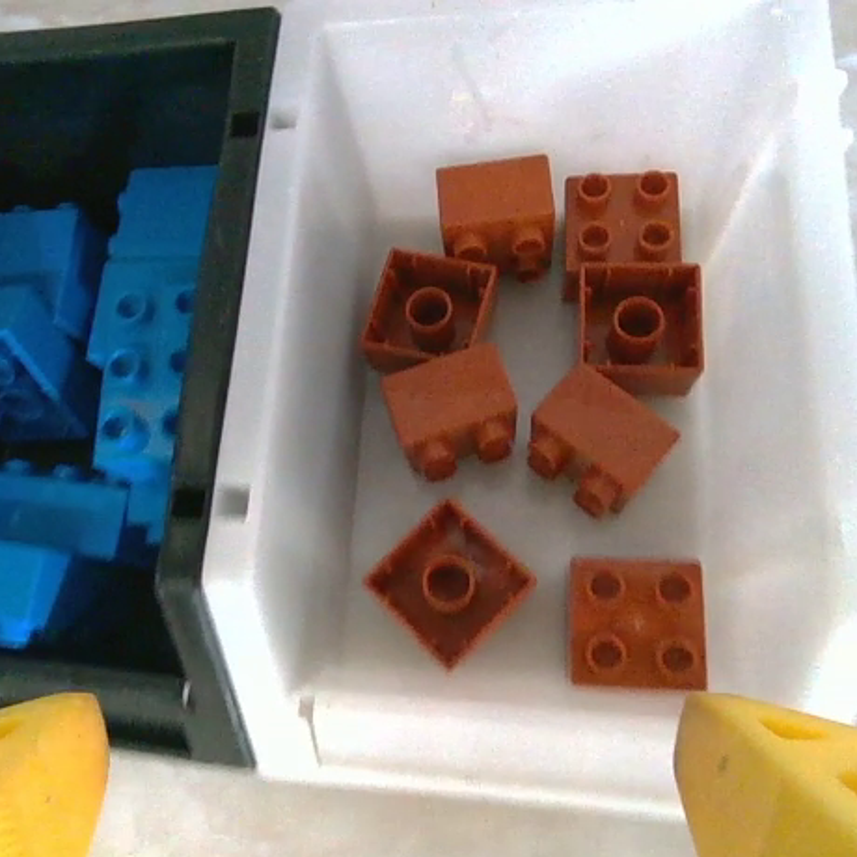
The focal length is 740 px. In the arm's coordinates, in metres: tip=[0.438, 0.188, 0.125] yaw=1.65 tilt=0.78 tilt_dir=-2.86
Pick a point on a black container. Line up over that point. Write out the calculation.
Black container: pixel (226, 338)
Where the gripper would land: (451, 714)
Offset right in the image ≈ -0.041 m
Offset up in the image ≈ 0.074 m
Image right, in the arm's axes = (cos(yaw), sin(yaw)) = (cos(1.65), sin(1.65)) = (-0.079, 0.997)
Image up, in the arm's axes = (-sin(yaw), cos(yaw)) = (-0.997, -0.079)
Move = offset right × image right + offset up × image up = -0.041 × (-0.079, 0.997) + 0.074 × (-0.997, -0.079) = (-0.071, -0.047) m
Goal = tip + move = (0.438, 0.188) + (-0.071, -0.047) = (0.367, 0.141) m
Distance to move = √((-0.071)² + (-0.047)²) = 0.085 m
Already lined up (within 0.02 m)? 0.085 ≥ 0.02, so no
